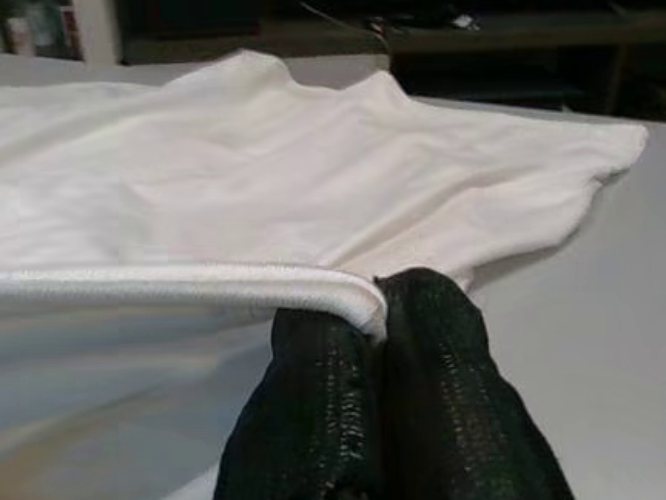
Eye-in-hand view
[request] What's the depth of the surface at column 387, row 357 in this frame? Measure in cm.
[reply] 7.8
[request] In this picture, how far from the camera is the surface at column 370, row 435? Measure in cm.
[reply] 6.2
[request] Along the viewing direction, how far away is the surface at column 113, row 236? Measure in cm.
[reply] 32.9
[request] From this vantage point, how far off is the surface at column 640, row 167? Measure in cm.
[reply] 44.1
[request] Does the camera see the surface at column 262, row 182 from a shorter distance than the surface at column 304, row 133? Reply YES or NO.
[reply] YES
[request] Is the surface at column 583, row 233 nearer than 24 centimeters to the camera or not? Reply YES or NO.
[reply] NO
